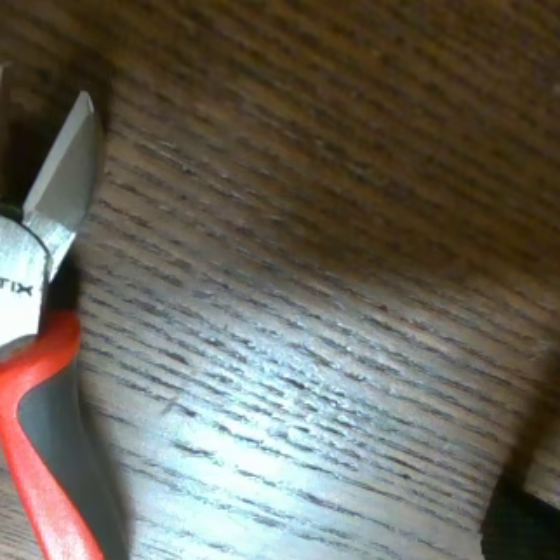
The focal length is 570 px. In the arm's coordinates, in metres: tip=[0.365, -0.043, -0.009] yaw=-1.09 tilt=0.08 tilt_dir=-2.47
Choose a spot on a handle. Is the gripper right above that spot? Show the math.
Handle: pixel (70, 506)
Going straight down, the gripper lands at: (212, 506)
Offset right in the picture ≈ -0.020 m
Offset up in the picture ≈ 0.013 m
Picture right, in the arm's axes = (cos(yaw), sin(yaw)) = (cos(-1.09), sin(-1.09)) = (0.462, -0.887)
Picture up, in the arm's axes = (-sin(yaw), cos(yaw)) = (0.887, 0.462)
Move = offset right × picture right + offset up × picture up = -0.020 × (0.462, -0.887) + 0.013 × (0.887, 0.462) = (0.002, 0.024) m
Goal = tip + move = (0.365, -0.043) + (0.002, 0.024) = (0.367, -0.019) m
Distance to move = √(0.002² + 0.024²) = 0.024 m
Lined up (within 0.02 m)? 0.024 ≥ 0.02, so no
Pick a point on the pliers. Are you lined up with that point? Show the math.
Pliers: pixel (4, 244)
Going straight down, the gripper lands at: (212, 506)
Offset right in the picture ≈ -0.023 m
Offset up in the picture ≈ 0.053 m
Picture right, in the arm's axes = (cos(yaw), sin(yaw)) = (cos(-1.09), sin(-1.09)) = (0.462, -0.887)
Picture up, in the arm's axes = (-sin(yaw), cos(yaw)) = (0.887, 0.462)
Move = offset right × picture right + offset up × picture up = -0.023 × (0.462, -0.887) + 0.053 × (0.887, 0.462) = (0.036, 0.045) m
Goal = tip + move = (0.365, -0.043) + (0.036, 0.045) = (0.401, 0.002) m
Distance to move = √(0.036² + 0.045²) = 0.058 m
Lined up (within 0.02 m)? 0.058 ≥ 0.02, so no
